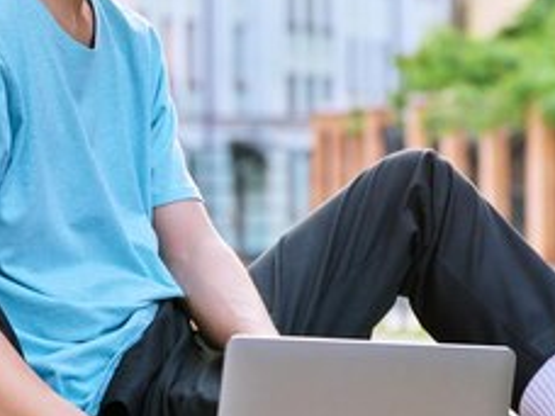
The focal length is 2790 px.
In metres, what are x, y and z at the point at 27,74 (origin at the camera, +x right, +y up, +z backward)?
(-0.31, 0.17, -3.43)

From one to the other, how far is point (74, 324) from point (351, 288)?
46 centimetres

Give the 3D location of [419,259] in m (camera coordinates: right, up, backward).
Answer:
(0.19, -0.07, -3.76)

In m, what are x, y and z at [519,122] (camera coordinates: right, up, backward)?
(2.54, 0.89, -29.25)

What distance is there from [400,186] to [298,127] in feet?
153

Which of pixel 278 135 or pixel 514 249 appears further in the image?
pixel 278 135

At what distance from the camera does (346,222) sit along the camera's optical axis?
12.4 ft

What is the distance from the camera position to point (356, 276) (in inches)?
149

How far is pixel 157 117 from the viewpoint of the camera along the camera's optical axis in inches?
146

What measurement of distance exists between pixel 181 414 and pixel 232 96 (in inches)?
1768

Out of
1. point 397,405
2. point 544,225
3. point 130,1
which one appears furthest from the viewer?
point 130,1

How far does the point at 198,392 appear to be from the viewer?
3.48m

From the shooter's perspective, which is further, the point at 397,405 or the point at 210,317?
the point at 210,317

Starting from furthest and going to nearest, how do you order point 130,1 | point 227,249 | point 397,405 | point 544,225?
point 130,1
point 544,225
point 227,249
point 397,405

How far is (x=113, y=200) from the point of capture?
3526 mm

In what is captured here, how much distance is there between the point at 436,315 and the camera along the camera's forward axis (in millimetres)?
3733

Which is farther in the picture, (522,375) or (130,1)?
(130,1)

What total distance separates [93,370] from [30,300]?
0.41 feet

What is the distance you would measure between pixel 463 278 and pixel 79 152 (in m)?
0.55

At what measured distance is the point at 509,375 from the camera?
3144mm

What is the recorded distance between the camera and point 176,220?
12.3 ft

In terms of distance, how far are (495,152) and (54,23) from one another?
27.2 m

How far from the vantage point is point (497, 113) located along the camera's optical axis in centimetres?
2928
